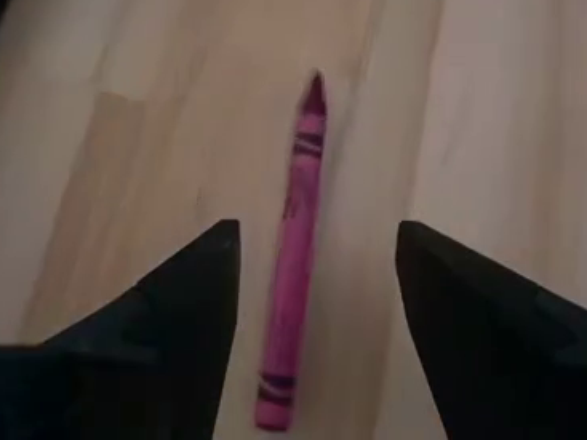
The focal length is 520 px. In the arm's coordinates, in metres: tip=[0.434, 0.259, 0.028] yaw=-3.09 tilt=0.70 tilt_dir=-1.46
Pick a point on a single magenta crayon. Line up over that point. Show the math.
Single magenta crayon: at (293, 240)
Going straight down, the gripper lands at: (321, 266)
Error right in the picture ≈ -0.008 m
Error up in the picture ≈ 0.006 m
Picture right, in the arm's axes = (cos(yaw), sin(yaw)) = (cos(-3.09), sin(-3.09)) = (-0.999, -0.052)
Picture up, in the arm's axes = (-sin(yaw), cos(yaw)) = (0.052, -0.999)
Move = error right × picture right + error up × picture up = -0.008 × (-0.999, -0.052) + 0.006 × (0.052, -0.999) = (0.008, -0.006) m
Goal = tip + move = (0.434, 0.259) + (0.008, -0.006) = (0.442, 0.253) m
Length of the move = √(0.008² + (-0.006)²) = 0.010 m
Already lined up (within 0.02 m)? 0.010 < 0.02, so yes
